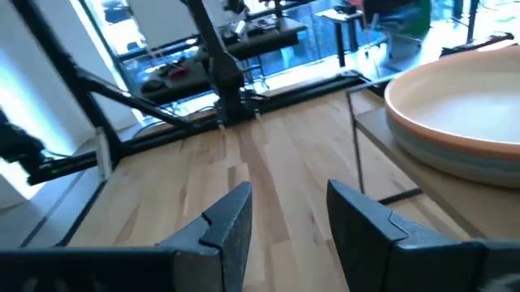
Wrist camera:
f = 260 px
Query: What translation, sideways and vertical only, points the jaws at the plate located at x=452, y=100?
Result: 20.0 centimetres to the right, then 0.1 centimetres up.
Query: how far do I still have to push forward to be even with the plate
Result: Roughly 19.9 centimetres.
